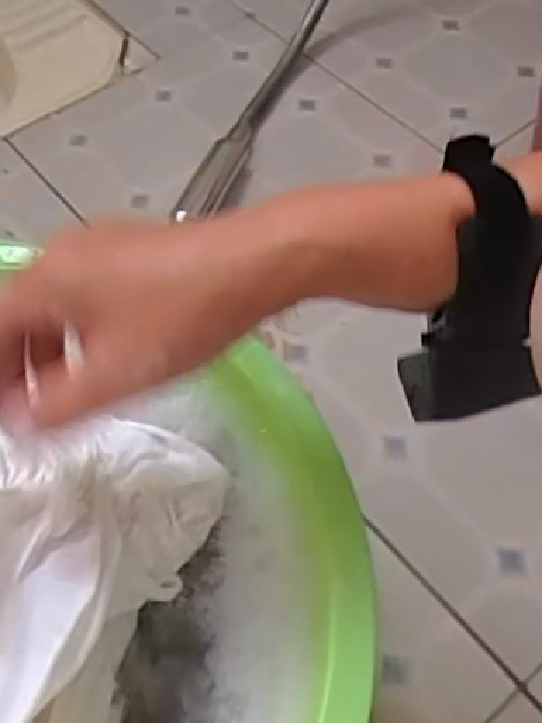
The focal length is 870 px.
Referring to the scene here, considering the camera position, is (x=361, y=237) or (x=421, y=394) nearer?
(x=361, y=237)

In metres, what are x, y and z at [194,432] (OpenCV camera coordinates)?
(-0.042, 0.037, 0.487)

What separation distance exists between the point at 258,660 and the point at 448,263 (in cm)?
19.6

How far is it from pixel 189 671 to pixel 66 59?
62.9 cm

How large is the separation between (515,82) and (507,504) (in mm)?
434

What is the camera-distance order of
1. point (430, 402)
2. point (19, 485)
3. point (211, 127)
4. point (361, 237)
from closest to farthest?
point (361, 237) → point (430, 402) → point (19, 485) → point (211, 127)

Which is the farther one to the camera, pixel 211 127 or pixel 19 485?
pixel 211 127

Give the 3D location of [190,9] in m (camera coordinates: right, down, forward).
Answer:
(-0.085, -0.380, 0.896)

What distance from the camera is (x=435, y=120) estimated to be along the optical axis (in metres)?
0.81

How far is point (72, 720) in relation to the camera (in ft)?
1.33

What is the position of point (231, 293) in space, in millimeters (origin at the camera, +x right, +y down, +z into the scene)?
(-15, -26, 328)

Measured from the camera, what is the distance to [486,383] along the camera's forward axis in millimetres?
365

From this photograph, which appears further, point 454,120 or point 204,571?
point 454,120

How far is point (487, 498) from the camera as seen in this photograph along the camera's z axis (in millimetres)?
623

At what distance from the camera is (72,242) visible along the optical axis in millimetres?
346

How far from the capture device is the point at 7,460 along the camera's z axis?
43.0 cm

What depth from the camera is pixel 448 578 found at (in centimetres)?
58.8

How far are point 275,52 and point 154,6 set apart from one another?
159mm

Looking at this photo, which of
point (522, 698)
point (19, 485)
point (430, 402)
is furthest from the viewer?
point (522, 698)

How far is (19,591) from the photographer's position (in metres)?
0.38

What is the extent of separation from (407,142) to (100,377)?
0.54 metres

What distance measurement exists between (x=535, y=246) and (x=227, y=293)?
0.395 feet

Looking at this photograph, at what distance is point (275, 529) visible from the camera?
0.44m
